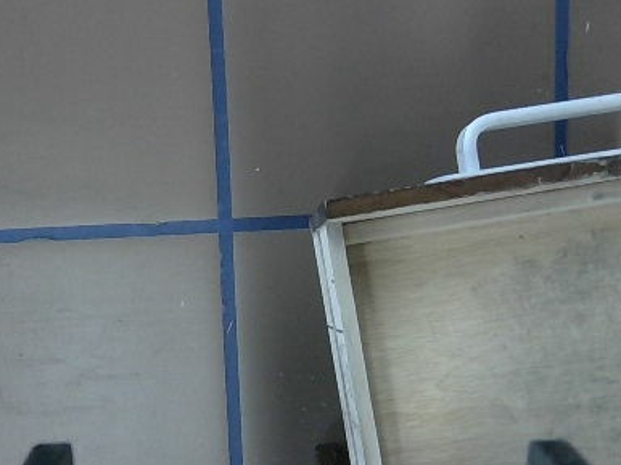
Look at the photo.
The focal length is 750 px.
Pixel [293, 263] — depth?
53.8 centimeters or so.
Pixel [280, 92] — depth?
53.0 centimeters or so.
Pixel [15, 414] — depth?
52.3 centimeters or so.
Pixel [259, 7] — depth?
52.5 centimeters or so.
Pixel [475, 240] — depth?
44.4 centimeters or so.
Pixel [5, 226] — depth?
51.4 centimeters or so.
